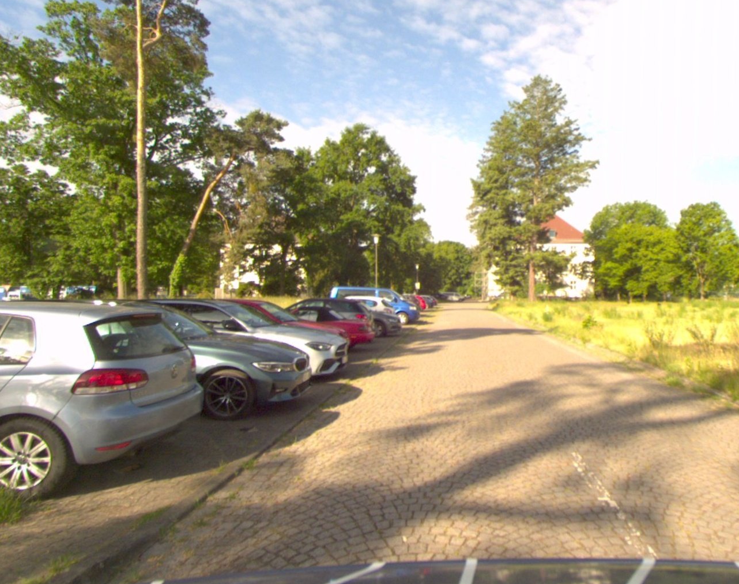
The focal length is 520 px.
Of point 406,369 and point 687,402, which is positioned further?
point 406,369

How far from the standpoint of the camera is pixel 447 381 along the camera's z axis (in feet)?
32.1

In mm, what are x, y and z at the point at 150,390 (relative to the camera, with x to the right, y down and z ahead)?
(-1741, 826, 4867)

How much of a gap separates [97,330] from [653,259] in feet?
227

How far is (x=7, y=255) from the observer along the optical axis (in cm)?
7429

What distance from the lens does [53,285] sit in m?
72.1

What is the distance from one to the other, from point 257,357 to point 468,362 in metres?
6.11

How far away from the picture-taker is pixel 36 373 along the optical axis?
14.9 feet

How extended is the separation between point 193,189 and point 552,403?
58.7m

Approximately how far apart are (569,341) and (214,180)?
43542mm

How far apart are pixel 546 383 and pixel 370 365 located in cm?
483

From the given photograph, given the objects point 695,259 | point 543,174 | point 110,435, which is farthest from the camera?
point 543,174

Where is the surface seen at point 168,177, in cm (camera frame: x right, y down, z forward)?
(-1780, -1063, 5398)

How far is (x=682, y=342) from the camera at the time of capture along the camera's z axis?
14434 millimetres

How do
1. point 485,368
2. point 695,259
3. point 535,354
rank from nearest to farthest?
point 485,368
point 535,354
point 695,259

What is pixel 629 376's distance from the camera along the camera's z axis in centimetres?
971

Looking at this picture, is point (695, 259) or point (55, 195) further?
point (55, 195)

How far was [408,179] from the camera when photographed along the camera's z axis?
76.0 meters

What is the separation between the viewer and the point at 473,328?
77.6ft

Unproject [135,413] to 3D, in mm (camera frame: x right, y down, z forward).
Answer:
(-1814, 991, 4748)

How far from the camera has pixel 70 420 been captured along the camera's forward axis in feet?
14.3

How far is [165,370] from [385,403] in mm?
3791
